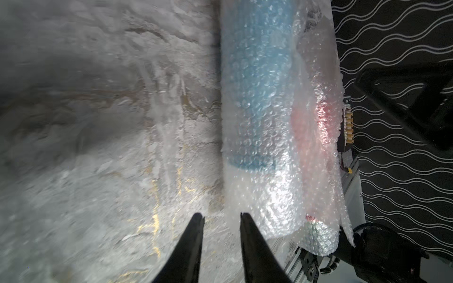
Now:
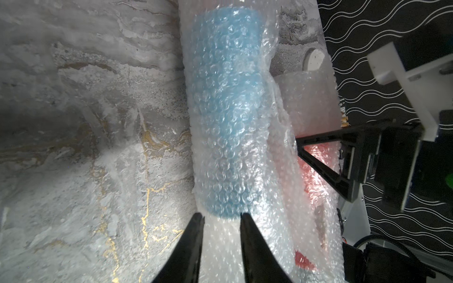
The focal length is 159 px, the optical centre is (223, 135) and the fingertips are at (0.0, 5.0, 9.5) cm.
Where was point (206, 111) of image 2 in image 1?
[243, 77]
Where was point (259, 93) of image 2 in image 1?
[288, 66]
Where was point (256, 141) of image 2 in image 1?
[284, 104]
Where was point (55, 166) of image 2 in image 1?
[118, 111]
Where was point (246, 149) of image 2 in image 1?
[276, 109]
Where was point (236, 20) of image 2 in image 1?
[275, 2]
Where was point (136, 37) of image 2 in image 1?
[182, 13]
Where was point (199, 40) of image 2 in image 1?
[242, 17]
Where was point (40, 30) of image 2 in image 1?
out of view
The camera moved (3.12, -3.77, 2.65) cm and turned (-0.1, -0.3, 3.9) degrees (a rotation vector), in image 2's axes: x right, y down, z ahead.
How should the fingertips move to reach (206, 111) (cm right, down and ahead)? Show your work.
In image 1: (243, 77)
Lens distortion: small, but non-square pixels can throw off triangulation
Depth by eye: about 13.5 cm
Right of the camera = (x - centre x) * depth / focal length = (206 - 223) * 13.5 / 159 = -1.4 cm
Down from the camera = (y - centre y) * depth / focal length = (111 - 135) * 13.5 / 159 = -2.0 cm
Offset = (right, down, depth) - fingertips = (-1.4, -2.0, 13.5) - (0.0, 5.0, 9.5) = (-1.4, -7.0, 4.0) cm
Would the fingertips close on that exact spot? no
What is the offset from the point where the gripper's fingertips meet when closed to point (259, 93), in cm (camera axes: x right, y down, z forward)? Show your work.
In image 1: (288, 66)
Lens distortion: small, but non-square pixels can throw off triangulation
Depth by eye: about 13.7 cm
Right of the camera: about 3.1 cm
Down from the camera: about -3.4 cm
Offset = (right, down, depth) - fingertips = (3.1, -3.4, 13.7) - (0.0, 5.0, 9.5) = (3.1, -8.4, 4.2) cm
Would the fingertips close on that exact spot? no
